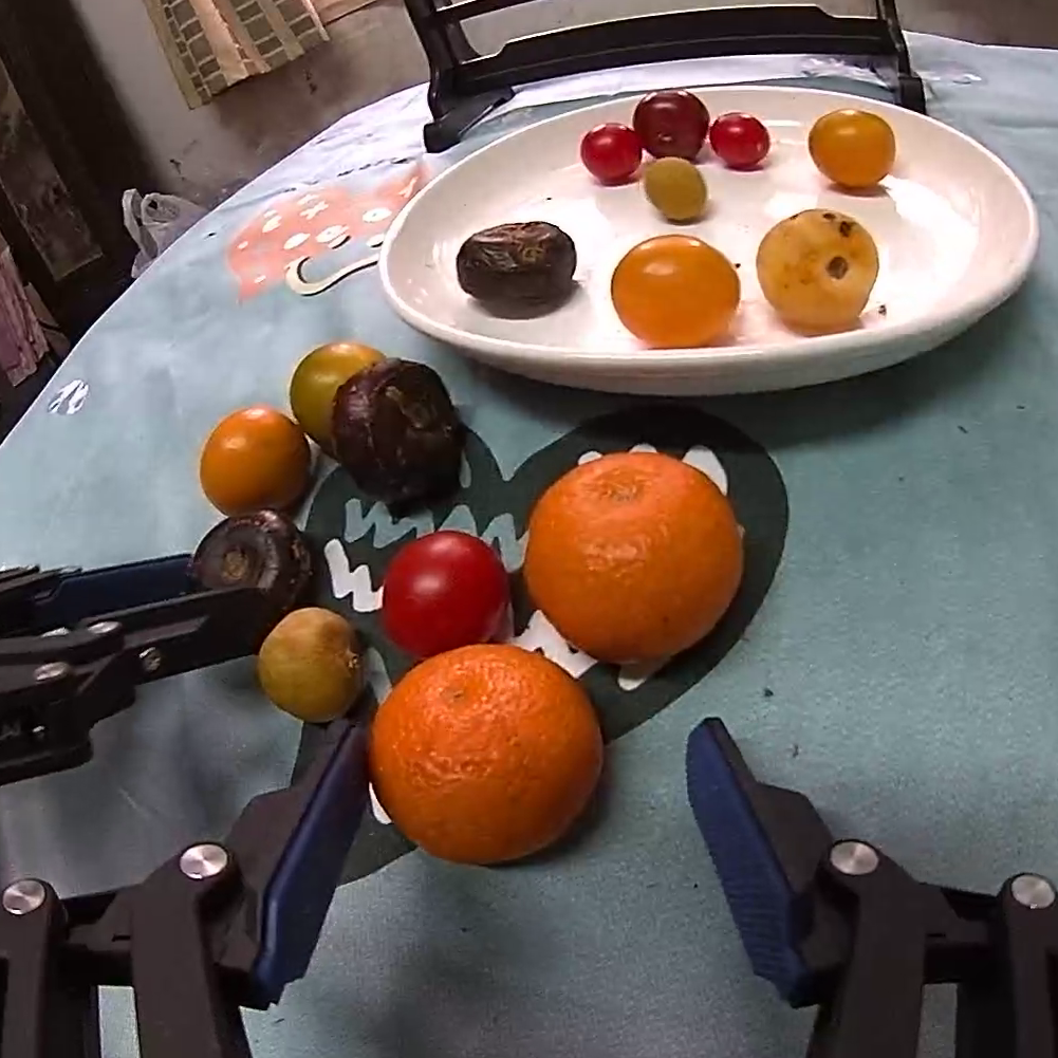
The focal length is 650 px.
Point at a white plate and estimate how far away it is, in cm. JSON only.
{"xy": [951, 223], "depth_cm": 18.5}
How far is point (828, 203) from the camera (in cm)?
22.1
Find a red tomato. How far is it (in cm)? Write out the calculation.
Position in the image: (446, 580)
Opposite edges: (381, 606), (506, 575)
Apparent size = √((506 − 381)² + (606 − 575)²) = 129 px
Physical size ≈ 3.0 cm
Distance from the camera = focal length × physical size / apparent size = 650 × 3.0 / 129 = 15.1 cm
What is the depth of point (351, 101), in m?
1.016
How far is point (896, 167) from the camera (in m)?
0.217
